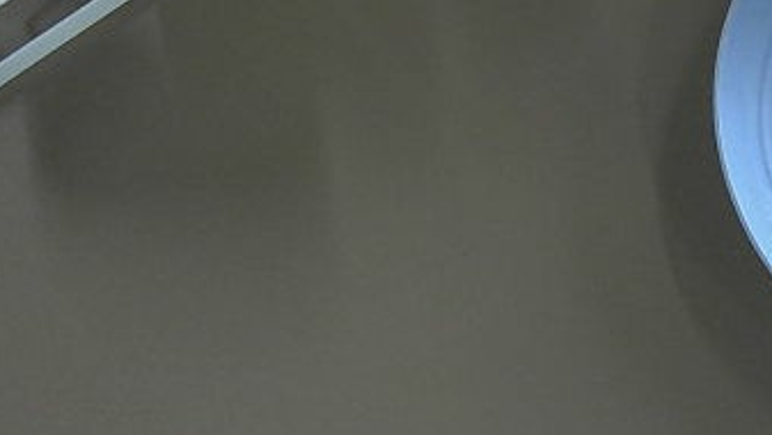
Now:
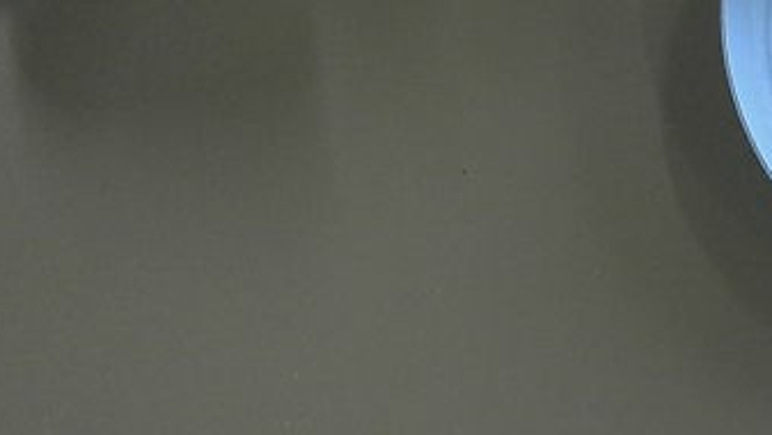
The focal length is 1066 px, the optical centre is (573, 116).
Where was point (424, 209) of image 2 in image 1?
[428, 291]
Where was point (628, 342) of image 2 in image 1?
[628, 421]
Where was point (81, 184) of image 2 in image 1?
[94, 269]
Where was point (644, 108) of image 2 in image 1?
[641, 190]
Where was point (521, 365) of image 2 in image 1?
out of view
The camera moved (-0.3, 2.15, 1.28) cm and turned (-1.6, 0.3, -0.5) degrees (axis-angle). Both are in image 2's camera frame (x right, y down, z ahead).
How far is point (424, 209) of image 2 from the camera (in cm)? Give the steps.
Same point in image 1: (428, 291)
Lens distortion: small
Without the rotation = (428, 291) rotated by (1.6, -0.3, 0.5) degrees = (422, 259)
Parallax in y = 259 - 209 = 50 px
Pixels from centre = 259 - 116 = 143 px
Depth = (focal length * move down - pixels from centre * move ahead) / parallax = (1066 * 2.15 - 143 * 1.28) / 50 = (2291.9 - 183.04) / 50 = 2108.86 / 50 = 42.2 cm
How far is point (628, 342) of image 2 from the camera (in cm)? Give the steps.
Same point in image 1: (628, 421)
Lens distortion: small
Without the rotation = (628, 421) rotated by (1.6, -0.3, 0.5) degrees = (619, 389)
Parallax in y = 389 - 342 = 47 px
Pixels from centre = 389 - 116 = 273 px
Depth = (focal length * move down - pixels from centre * move ahead) / parallax = (1066 * 2.15 - 273 * 1.28) / 47 = (2291.9 - 349.44) / 47 = 1942.46 / 47 = 41.3 cm
